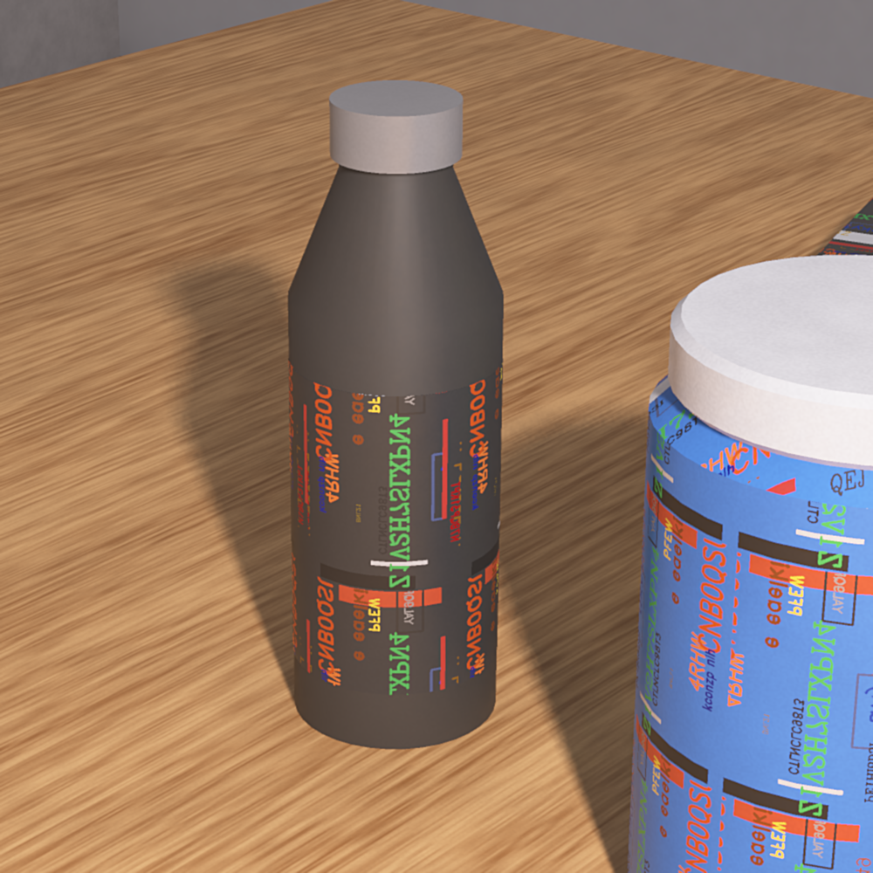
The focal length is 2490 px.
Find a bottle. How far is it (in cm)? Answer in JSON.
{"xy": [395, 432], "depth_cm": 56.3}
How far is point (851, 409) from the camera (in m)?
0.450
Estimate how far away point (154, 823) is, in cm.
56.5
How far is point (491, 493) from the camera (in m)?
0.585
